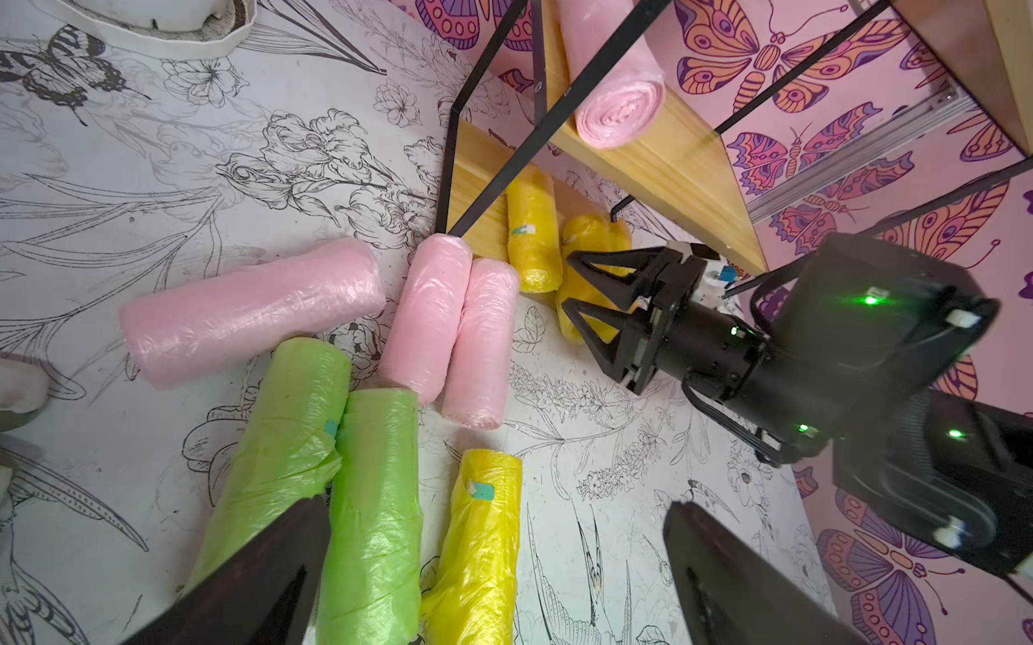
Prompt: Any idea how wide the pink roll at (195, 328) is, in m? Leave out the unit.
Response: 0.050

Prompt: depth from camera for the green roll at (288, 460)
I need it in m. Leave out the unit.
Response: 0.196

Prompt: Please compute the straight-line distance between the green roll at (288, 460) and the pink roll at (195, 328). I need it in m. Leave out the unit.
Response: 0.086

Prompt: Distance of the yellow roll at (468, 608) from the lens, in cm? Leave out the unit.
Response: 22.7

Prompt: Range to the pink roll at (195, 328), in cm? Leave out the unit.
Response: 20.0

